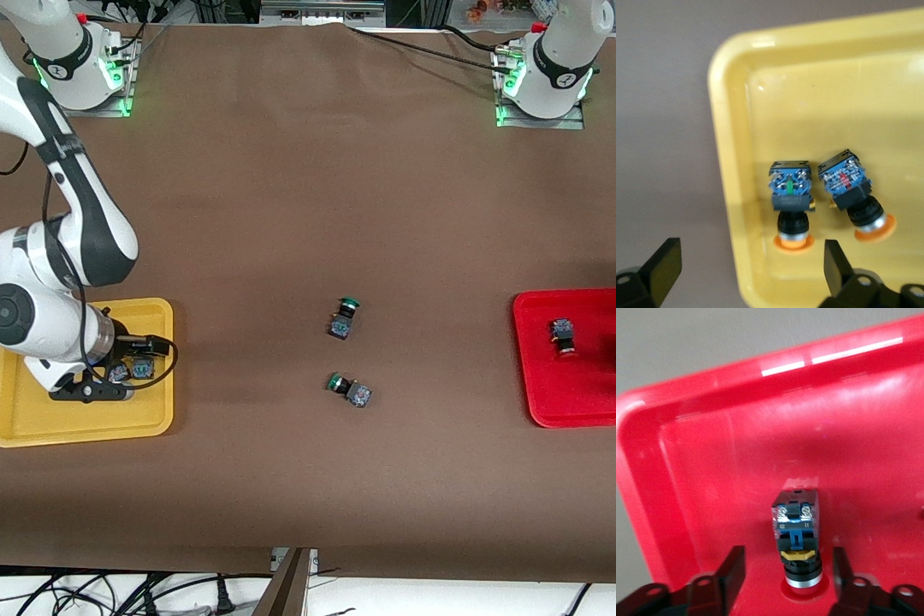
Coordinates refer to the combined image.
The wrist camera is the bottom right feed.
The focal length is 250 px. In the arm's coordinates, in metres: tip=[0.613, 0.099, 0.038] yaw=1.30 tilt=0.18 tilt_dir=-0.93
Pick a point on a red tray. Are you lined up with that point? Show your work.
Red tray: at (635, 494)
Where the gripper would land: (790, 551)
Offset right in the image ≈ -0.114 m
Offset up in the image ≈ 0.038 m
Image right, in the arm's axes = (cos(yaw), sin(yaw)) = (cos(1.30), sin(1.30)) = (0.267, 0.964)
Image up, in the arm's axes = (-sin(yaw), cos(yaw)) = (-0.964, 0.267)
Move = offset right · image right + offset up · image up = -0.114 · (0.267, 0.964) + 0.038 · (-0.964, 0.267) = (-0.067, -0.100) m
Target = tip + move = (0.613, 0.099) + (-0.067, -0.100) = (0.546, -0.001) m
Distance to move = √((-0.067)² + (-0.100)²) = 0.120 m
Lined up (within 0.02 m)? 0.120 ≥ 0.02, so no
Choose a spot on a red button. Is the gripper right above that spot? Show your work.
Red button: at (797, 542)
Where the gripper would land: (790, 551)
Offset right in the image ≈ 0.005 m
Offset up in the image ≈ 0.005 m
Image right, in the arm's axes = (cos(yaw), sin(yaw)) = (cos(1.30), sin(1.30)) = (0.267, 0.964)
Image up, in the arm's axes = (-sin(yaw), cos(yaw)) = (-0.964, 0.267)
Move = offset right · image right + offset up · image up = 0.005 · (0.267, 0.964) + 0.005 · (-0.964, 0.267) = (-0.003, 0.006) m
Target = tip + move = (0.613, 0.099) + (-0.003, 0.006) = (0.610, 0.105) m
Distance to move = √((-0.003)² + 0.006²) = 0.007 m
Lined up (within 0.02 m)? 0.007 < 0.02, so yes
